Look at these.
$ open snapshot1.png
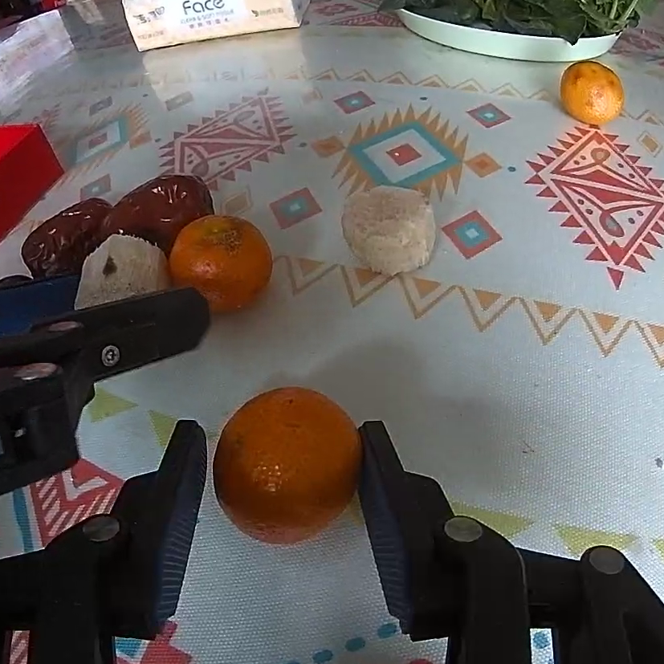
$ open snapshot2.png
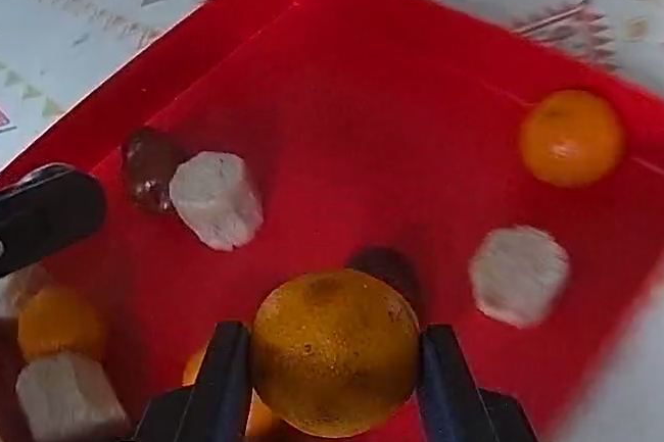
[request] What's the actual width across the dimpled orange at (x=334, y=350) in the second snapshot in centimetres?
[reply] The real width of the dimpled orange at (x=334, y=350) in the second snapshot is roughly 3.1 cm.
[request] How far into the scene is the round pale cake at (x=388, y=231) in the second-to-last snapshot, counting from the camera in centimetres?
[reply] In camera coordinates, the round pale cake at (x=388, y=231) in the second-to-last snapshot has a depth of 15.4 cm.
